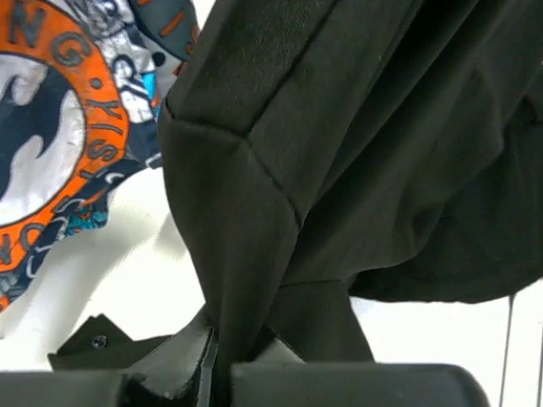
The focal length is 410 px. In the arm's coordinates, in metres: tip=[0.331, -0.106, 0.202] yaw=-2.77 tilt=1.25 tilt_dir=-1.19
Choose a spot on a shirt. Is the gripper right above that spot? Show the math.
Shirt: at (255, 260)
Spot straight below the gripper: (252, 362)
Error right in the picture ~ 0.010 m
Error up in the picture ~ -0.002 m
Picture right, in the arm's axes = (cos(yaw), sin(yaw)) = (cos(-2.77), sin(-2.77)) = (-0.932, -0.363)
Picture up, in the arm's axes = (-sin(yaw), cos(yaw)) = (0.363, -0.932)
Move = error right * picture right + error up * picture up = 0.010 * (-0.932, -0.363) + (-0.002) * (0.363, -0.932) = (-0.010, -0.002) m
Target = tip + move = (0.331, -0.106) + (-0.010, -0.002) = (0.321, -0.108) m
Distance to move = sqrt((-0.010)**2 + (-0.002)**2) = 0.010 m
Lined up (within 0.02 m)? 0.010 < 0.02, so yes
